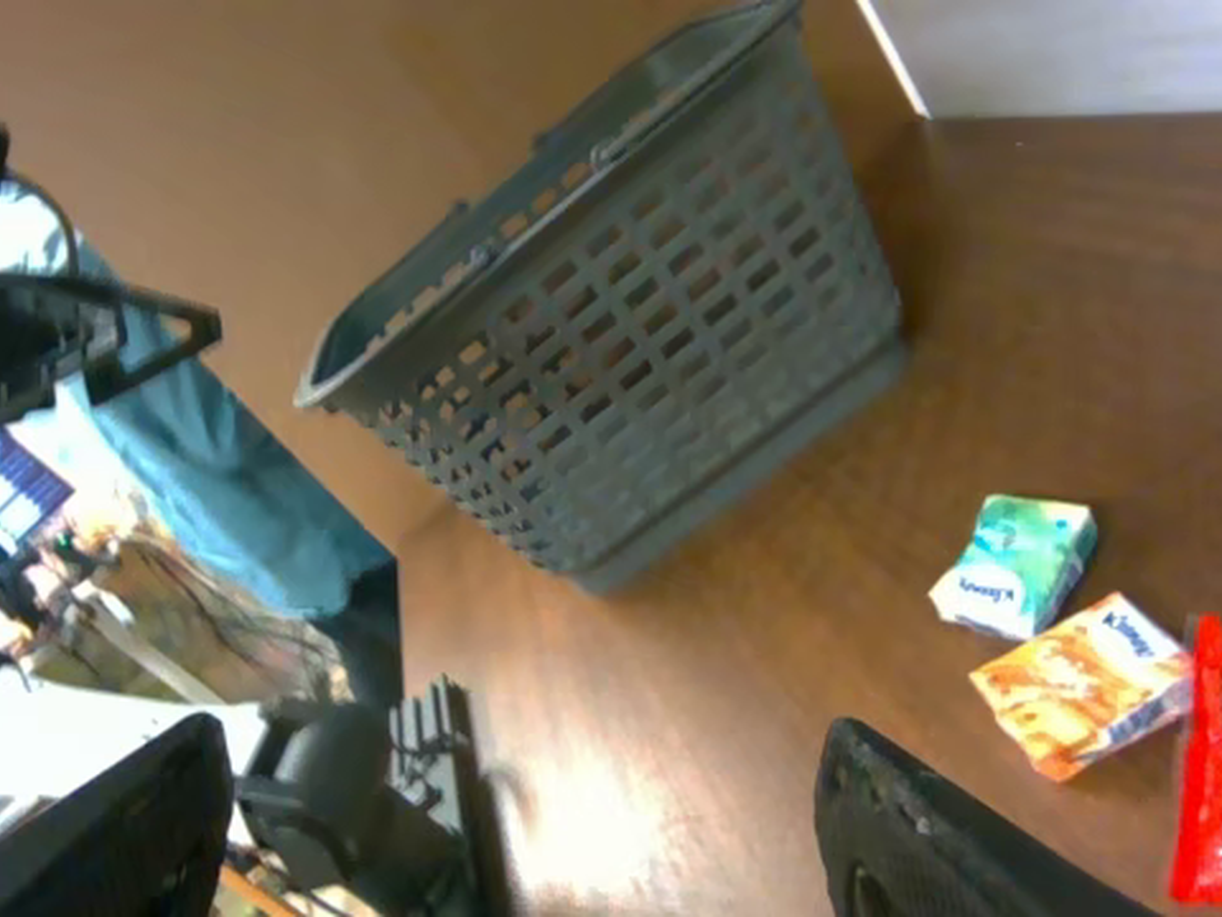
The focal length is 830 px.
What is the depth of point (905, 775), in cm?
7.6
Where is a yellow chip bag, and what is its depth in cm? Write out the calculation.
Pixel: (1083, 689)
Edge pixels: (1007, 733), (1171, 640)
Span in pixels = sqrt((1171 - 1007)**2 + (733 - 640)**2) = 189 px
Physical span ~ 7.4 cm
Distance from the camera = focal length * physical span / span in pixels = 830 * 7.4 / 189 = 32.5 cm
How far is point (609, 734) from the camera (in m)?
0.551
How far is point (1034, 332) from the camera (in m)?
0.569
